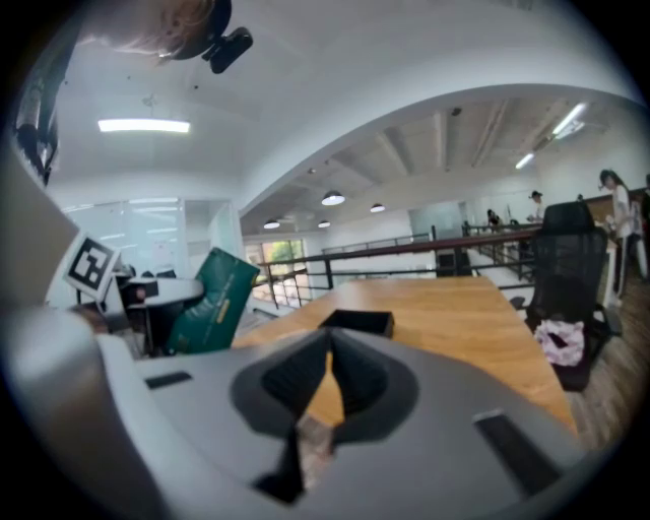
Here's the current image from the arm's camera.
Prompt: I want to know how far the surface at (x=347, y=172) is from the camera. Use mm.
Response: 4970 mm

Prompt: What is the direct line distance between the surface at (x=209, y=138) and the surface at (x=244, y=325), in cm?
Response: 369 cm

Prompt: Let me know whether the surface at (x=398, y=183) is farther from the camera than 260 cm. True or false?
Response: true

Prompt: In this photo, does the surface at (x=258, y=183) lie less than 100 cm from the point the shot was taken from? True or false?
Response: false

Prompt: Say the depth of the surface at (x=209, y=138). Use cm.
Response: 212 cm

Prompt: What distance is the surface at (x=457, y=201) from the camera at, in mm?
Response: 4778 mm

